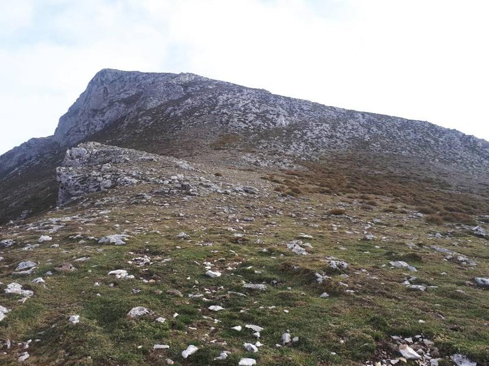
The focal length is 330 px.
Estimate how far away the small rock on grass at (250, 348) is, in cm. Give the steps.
Endpoints: (243, 345), (258, 349)
True size ≈ 33.7 cm
Size in the image = √((258 - 243)² + (349 - 345)²) = 16 px
Distance = focal length × true size / size in the image = 330 × 33.7 / 16 = 695.1 cm
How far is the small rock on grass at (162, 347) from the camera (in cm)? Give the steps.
Endpoints: (153, 346), (169, 346)
True size ≈ 36.1 cm
Size in the image = 169 - 153 = 16 px
Distance = focal length × true size / size in the image = 330 × 36.1 / 16 = 744.6 cm
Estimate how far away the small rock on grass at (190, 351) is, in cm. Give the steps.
Endpoints: (182, 357), (195, 346)
True size ≈ 37.0 cm
Size in the image = √((195 - 182)² + (357 - 346)²) = 17 px
Distance = focal length × true size / size in the image = 330 × 37.0 / 17 = 718.2 cm
